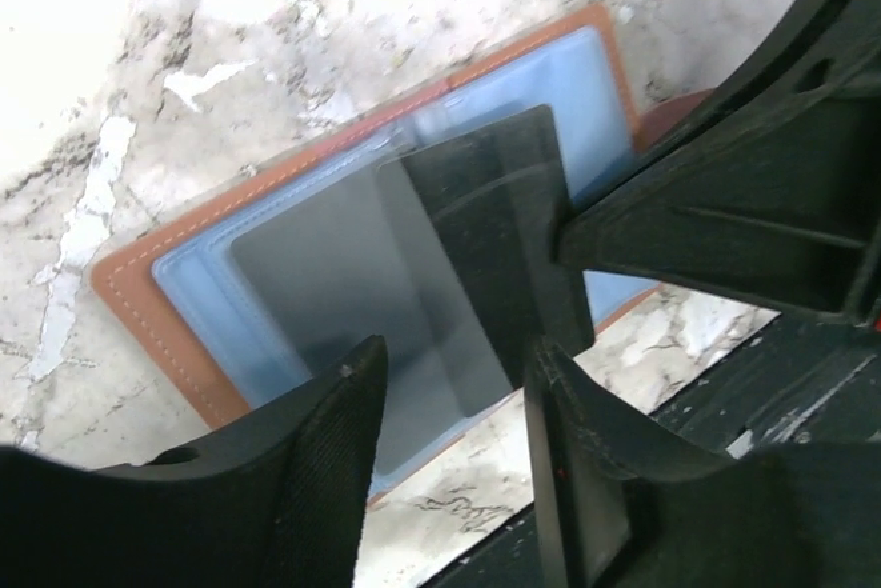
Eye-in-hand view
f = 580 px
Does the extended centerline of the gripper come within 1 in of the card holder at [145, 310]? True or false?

False

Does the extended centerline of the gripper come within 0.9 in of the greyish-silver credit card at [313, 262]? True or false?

False

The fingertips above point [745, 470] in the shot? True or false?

True.

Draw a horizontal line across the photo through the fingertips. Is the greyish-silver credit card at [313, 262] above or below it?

The greyish-silver credit card at [313, 262] appears above the fingertips in the photo.

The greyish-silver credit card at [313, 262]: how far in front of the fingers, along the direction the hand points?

Roughly 1.6 cm ahead of the tips.

